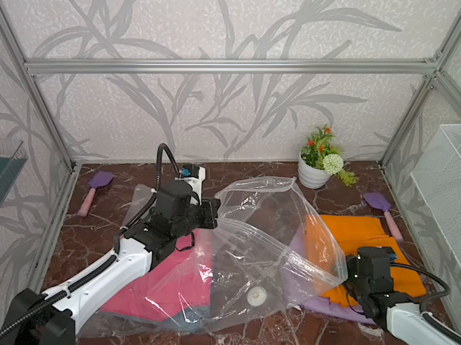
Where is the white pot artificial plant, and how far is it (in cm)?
(319, 160), 104.1 cm
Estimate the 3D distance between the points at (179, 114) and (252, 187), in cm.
41.9
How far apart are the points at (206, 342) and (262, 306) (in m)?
0.168
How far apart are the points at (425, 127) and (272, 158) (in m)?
0.505
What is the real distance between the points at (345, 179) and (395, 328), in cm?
54.6
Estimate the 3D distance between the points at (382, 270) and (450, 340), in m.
0.198
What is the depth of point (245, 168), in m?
1.222
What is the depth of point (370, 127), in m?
1.166
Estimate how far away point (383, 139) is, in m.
1.202
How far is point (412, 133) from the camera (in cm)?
112.0
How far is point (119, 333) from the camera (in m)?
0.847
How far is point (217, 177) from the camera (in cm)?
119.4
